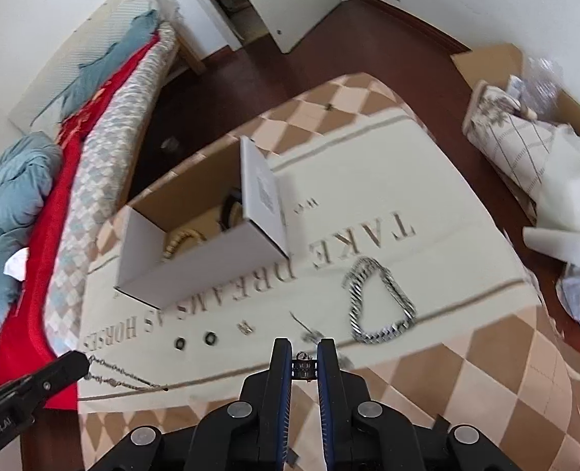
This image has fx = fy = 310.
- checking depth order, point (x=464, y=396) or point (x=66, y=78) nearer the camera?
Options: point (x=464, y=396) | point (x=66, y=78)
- point (x=464, y=396)
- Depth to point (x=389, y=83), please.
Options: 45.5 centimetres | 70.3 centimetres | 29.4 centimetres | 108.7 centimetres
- 108.7 centimetres
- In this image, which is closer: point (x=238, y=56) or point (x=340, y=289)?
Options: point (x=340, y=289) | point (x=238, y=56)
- point (x=340, y=289)
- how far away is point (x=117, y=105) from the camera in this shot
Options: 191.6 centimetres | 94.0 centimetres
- 94.0 centimetres
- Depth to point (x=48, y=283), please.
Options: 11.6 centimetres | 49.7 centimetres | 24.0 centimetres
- 49.7 centimetres
